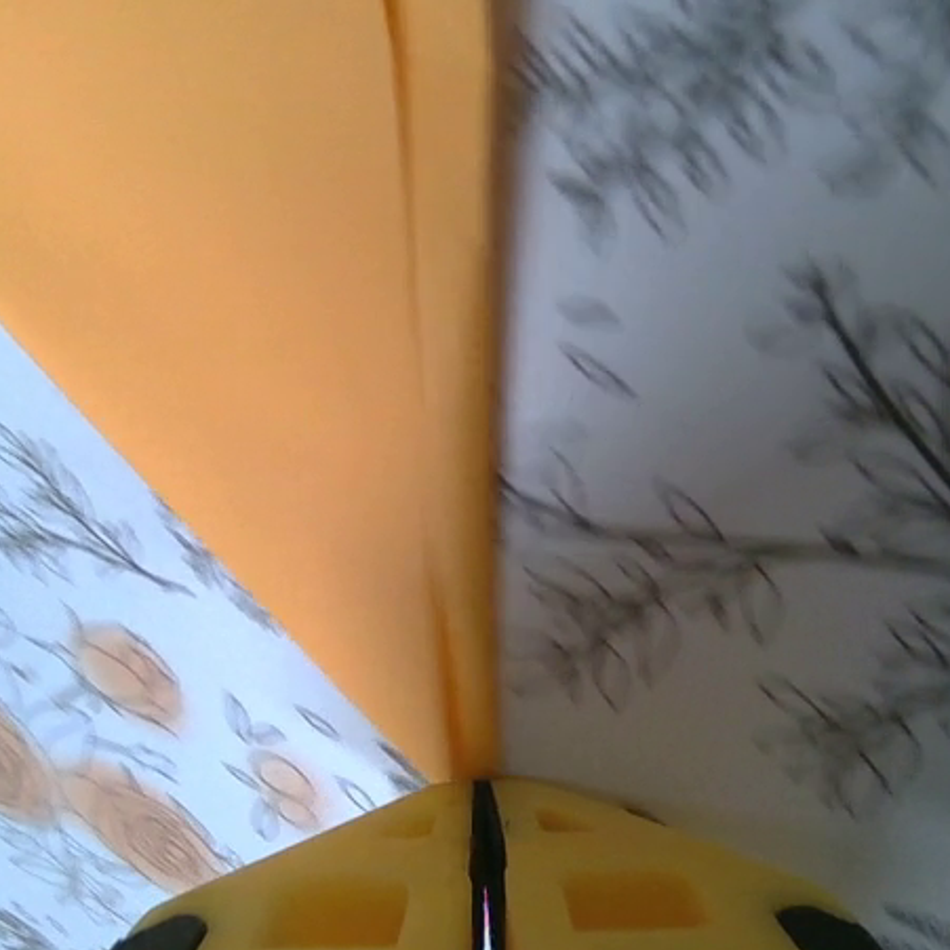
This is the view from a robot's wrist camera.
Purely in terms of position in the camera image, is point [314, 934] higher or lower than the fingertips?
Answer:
lower
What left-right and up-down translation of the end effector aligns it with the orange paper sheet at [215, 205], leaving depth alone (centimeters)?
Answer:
2.3 centimeters left and 6.5 centimeters up
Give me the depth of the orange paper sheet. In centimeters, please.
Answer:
6.8 centimeters
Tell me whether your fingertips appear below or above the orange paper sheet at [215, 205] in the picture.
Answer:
below
